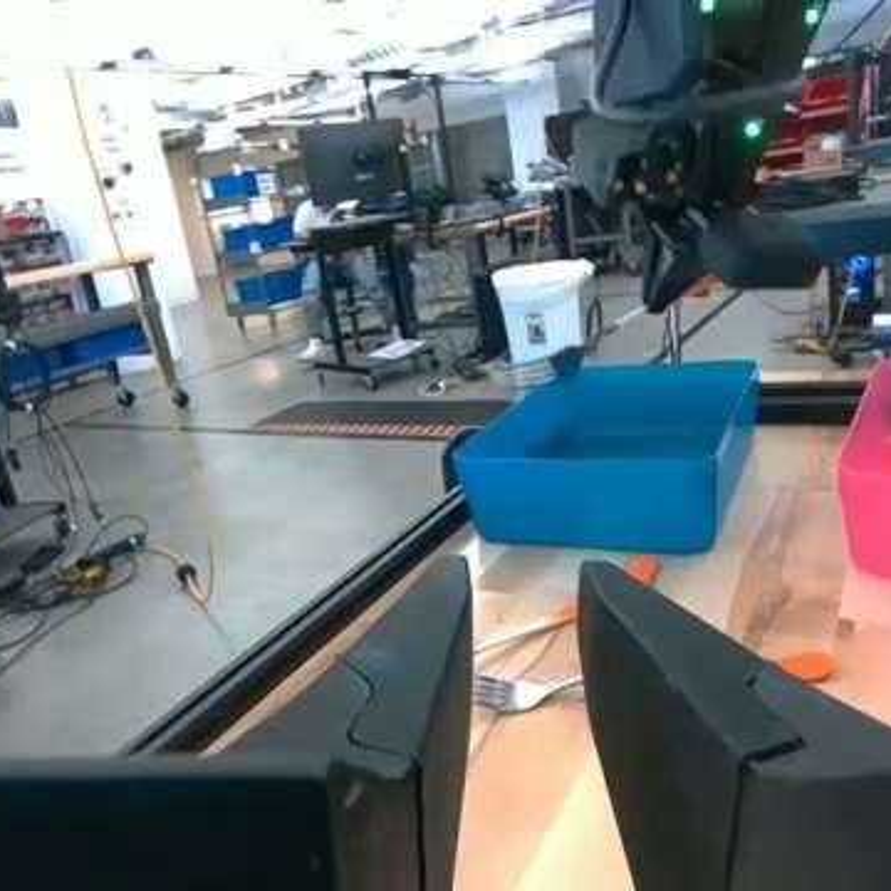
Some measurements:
**Question:** If we only count the gripper's forward direction, how far is the silver fork near (503, 694) from the fingertips, in centimetres? A rough figure will do.
**Answer:** about 25 cm

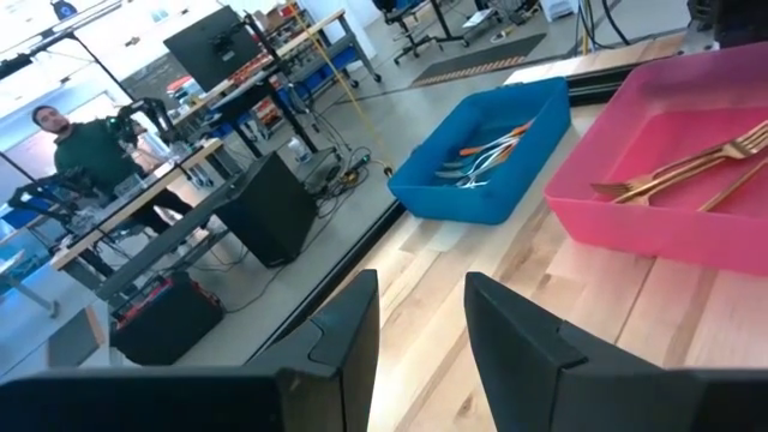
**Question:** If we only count the gripper's forward direction, how far is the slim gold fork near (742, 143) from the fingertips, in centimetres? A rough figure will do.
**Answer:** about 28 cm

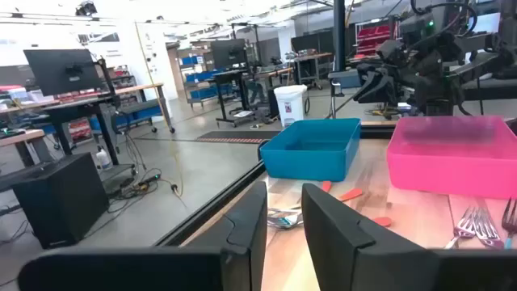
**Question:** If we only count the gripper's forward direction, how far is the silver fork near (465, 229) from the fingertips, in centimetres? A rough figure will do.
**Answer:** about 19 cm

